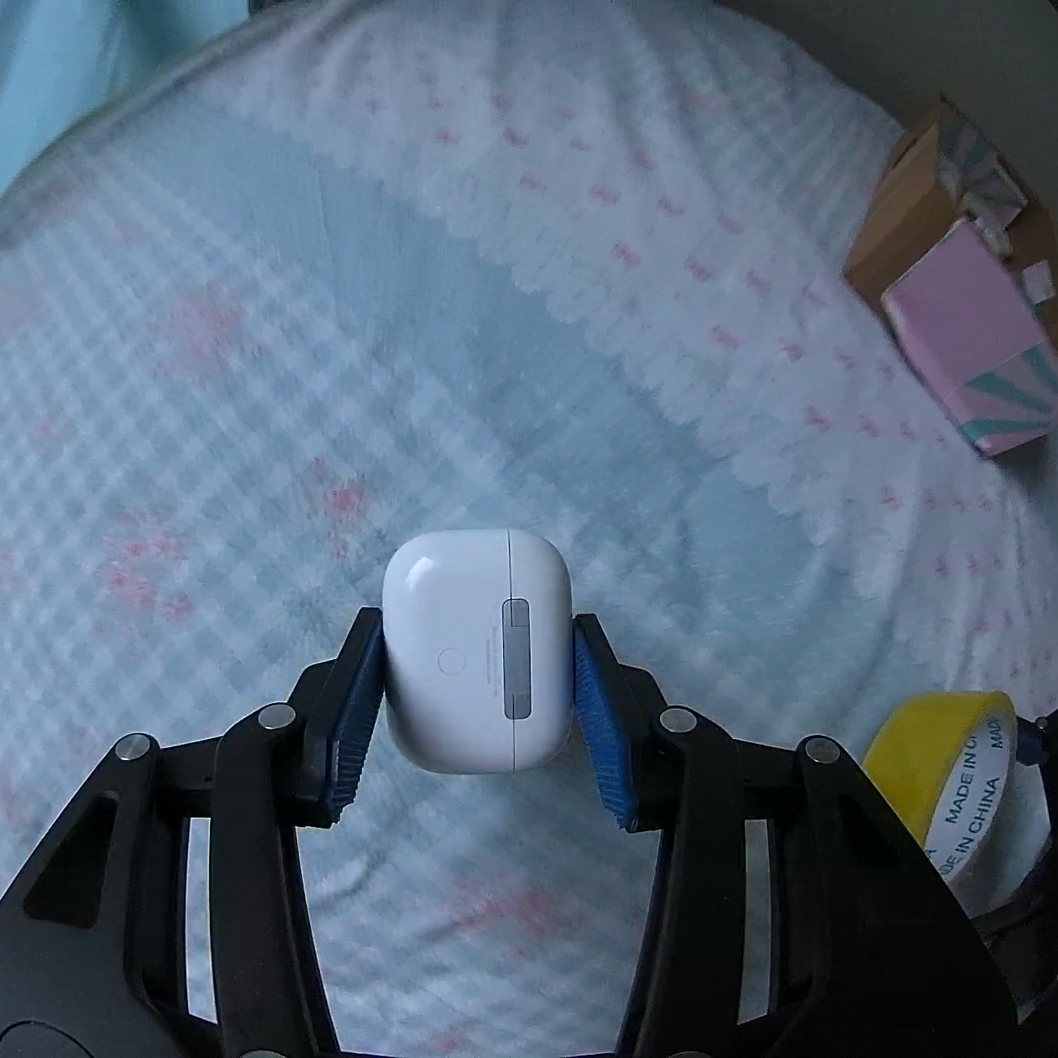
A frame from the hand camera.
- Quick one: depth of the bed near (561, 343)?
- I'd say 18.9 cm.
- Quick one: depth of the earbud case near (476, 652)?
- I'd say 9.5 cm.
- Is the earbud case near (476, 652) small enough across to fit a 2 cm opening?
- Nope.
